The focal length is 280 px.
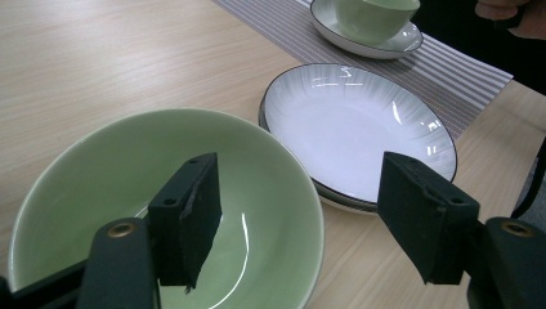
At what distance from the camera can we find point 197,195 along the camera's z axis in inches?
3.10

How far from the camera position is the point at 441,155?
0.831 ft

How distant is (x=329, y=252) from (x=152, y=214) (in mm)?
167

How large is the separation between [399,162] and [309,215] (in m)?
0.058

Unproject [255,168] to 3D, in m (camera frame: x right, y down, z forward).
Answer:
(-0.011, 0.008, 0.165)

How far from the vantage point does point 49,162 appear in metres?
0.215

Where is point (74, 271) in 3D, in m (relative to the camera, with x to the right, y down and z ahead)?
(-0.043, 0.025, 0.060)

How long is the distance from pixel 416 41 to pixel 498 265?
44.2cm

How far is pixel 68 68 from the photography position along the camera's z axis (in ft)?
0.948

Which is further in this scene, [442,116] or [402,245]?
[442,116]

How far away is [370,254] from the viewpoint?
213mm

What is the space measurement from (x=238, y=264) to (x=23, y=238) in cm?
10.1

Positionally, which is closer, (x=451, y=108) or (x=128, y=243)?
(x=128, y=243)

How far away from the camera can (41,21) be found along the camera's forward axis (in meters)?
0.336

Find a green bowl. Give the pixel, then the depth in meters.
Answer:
[83,187], 0.128 meters

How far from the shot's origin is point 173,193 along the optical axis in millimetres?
73

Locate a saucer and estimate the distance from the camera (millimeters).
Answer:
(401, 44), 423 millimeters

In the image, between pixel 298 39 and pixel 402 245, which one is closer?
pixel 402 245

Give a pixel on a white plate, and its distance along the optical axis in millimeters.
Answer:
(348,122), 290 millimeters

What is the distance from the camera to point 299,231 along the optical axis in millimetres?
140
